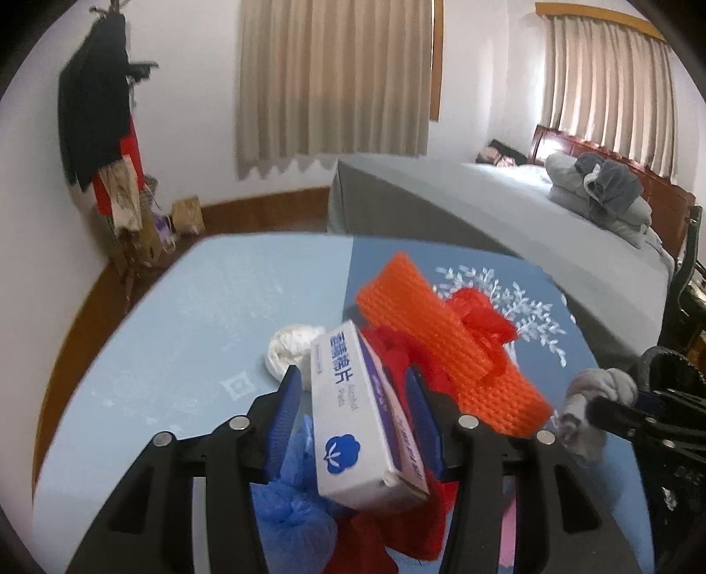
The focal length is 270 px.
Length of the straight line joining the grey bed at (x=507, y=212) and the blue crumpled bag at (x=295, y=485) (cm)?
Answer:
about 97.6 cm
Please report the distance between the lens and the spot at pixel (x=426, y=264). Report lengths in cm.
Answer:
about 36.1 cm
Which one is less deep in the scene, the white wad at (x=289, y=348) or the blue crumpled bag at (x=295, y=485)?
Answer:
the blue crumpled bag
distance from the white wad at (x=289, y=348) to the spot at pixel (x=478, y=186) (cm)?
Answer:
about 120.8 cm
